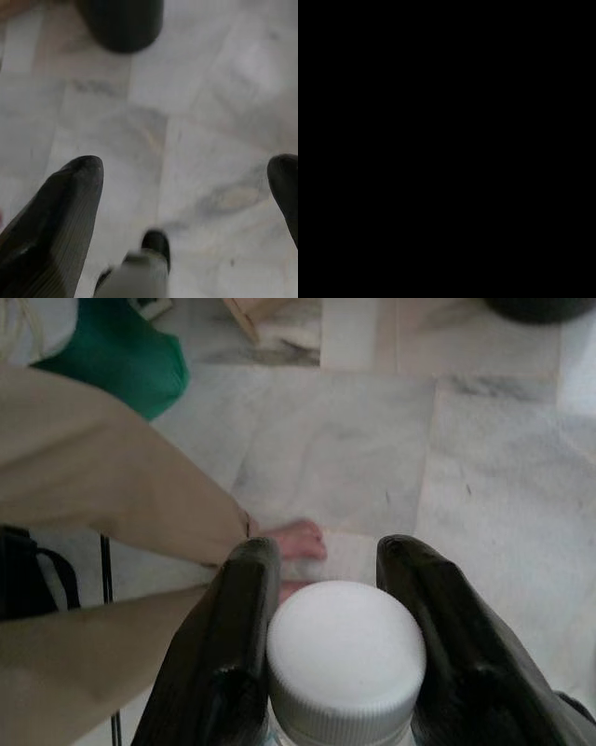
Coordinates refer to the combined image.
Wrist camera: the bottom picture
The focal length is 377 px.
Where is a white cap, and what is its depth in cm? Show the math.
Position in the image: (346, 651)
Endpoints: (269, 663), (425, 663)
Size in the image = 425 - 269 = 156 px
True size ~ 2.6 cm
Depth = focal length * true size / size in the image = 377 * 2.6 / 156 = 6.3 cm
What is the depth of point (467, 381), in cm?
69.1
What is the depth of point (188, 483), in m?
0.408
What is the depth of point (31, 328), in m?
0.652
